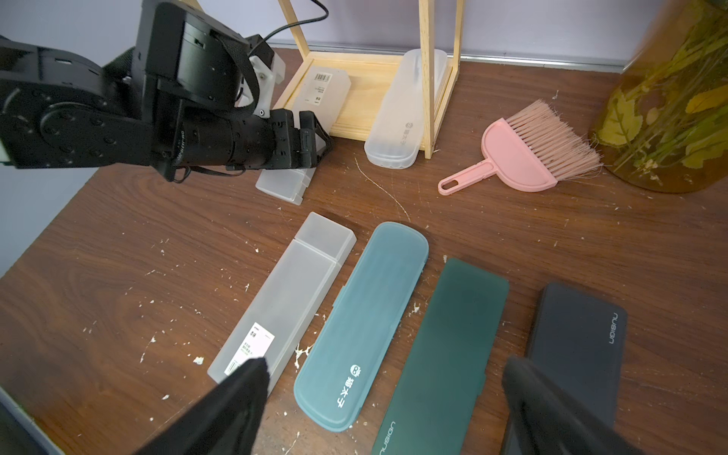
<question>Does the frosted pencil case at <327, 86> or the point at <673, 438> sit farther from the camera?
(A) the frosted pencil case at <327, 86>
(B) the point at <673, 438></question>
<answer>(A) the frosted pencil case at <327, 86></answer>
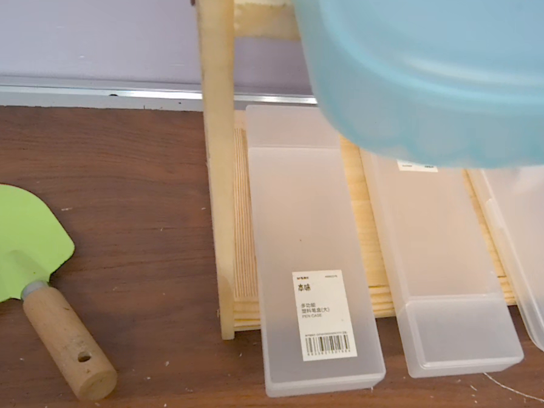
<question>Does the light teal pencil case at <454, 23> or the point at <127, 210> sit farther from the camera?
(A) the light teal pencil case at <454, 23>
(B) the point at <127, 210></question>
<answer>(B) the point at <127, 210></answer>
